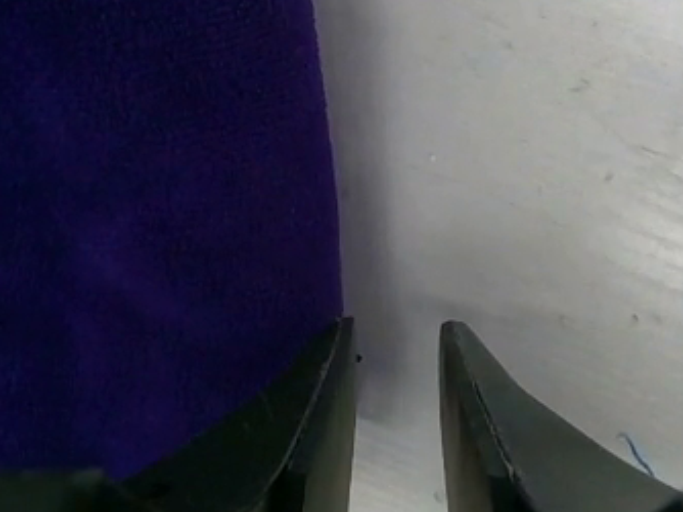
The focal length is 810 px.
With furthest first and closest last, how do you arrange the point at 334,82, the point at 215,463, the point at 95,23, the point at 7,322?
the point at 334,82
the point at 7,322
the point at 95,23
the point at 215,463

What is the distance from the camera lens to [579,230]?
16.1cm

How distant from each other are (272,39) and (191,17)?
1.4 centimetres

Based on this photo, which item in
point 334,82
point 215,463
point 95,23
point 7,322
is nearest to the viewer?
point 215,463

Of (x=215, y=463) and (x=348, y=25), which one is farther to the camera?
(x=348, y=25)

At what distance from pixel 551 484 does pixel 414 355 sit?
0.104 meters

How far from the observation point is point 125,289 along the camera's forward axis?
139mm

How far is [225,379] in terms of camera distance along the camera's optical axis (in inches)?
5.76

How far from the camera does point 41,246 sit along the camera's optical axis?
0.444ft

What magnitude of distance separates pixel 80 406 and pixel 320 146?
0.062m

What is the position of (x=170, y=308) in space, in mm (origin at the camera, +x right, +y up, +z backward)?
(-29, -9, -141)

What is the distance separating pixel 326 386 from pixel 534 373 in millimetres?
78

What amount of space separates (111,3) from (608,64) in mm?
89

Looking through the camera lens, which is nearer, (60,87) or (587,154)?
(60,87)

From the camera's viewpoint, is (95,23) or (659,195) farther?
(659,195)

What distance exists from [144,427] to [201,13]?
73mm

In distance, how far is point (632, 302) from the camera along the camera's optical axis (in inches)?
6.45

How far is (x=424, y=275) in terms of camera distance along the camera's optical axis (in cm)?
17.1

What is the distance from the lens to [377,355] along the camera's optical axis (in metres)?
0.180

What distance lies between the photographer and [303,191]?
141mm

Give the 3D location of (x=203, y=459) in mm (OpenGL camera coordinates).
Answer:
(-14, -21, -85)

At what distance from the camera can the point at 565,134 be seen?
154mm

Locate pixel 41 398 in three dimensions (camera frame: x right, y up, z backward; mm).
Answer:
(-52, -25, -144)
